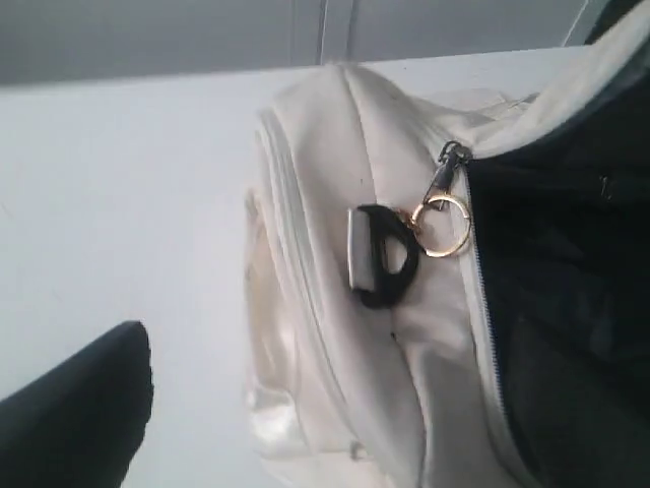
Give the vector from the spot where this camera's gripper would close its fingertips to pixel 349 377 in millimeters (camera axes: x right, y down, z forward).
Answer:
(9, 29, 76)

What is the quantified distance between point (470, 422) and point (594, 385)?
11.9 cm

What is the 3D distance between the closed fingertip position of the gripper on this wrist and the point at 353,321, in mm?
83

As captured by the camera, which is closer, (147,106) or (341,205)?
(341,205)

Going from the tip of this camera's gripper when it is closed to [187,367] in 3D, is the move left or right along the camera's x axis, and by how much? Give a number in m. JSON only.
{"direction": "left", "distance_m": 0.103}

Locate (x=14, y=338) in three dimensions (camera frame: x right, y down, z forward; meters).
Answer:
(-0.234, 0.088, 0.383)

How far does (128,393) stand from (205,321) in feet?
0.985

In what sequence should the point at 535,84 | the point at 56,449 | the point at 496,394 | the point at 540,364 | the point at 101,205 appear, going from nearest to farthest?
1. the point at 56,449
2. the point at 540,364
3. the point at 496,394
4. the point at 101,205
5. the point at 535,84

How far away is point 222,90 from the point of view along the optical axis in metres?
0.578

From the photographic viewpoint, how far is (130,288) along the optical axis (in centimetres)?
41.2

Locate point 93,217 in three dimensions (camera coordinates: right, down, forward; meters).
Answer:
(-0.206, -0.005, 0.452)

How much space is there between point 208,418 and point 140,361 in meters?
0.268

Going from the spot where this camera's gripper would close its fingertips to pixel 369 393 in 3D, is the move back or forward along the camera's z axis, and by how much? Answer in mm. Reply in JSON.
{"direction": "forward", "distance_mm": 76}

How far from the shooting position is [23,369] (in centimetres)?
36.9

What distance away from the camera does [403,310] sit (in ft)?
0.707

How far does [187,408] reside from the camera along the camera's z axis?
1.166 feet

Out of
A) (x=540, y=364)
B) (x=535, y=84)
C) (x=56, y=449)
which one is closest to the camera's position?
(x=56, y=449)

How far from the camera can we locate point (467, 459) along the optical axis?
18.9cm

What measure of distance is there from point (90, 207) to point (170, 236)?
0.264 ft

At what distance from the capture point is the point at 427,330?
20.8cm

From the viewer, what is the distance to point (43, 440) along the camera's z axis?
2.98 inches

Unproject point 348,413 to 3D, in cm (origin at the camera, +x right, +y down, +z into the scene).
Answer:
(1.0, 7.4, 19.4)

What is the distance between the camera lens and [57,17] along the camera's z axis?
59.7cm

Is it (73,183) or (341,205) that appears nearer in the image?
(341,205)

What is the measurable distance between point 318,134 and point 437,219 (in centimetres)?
6.8

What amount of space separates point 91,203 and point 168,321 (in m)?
0.146

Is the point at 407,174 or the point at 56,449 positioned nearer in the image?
the point at 56,449
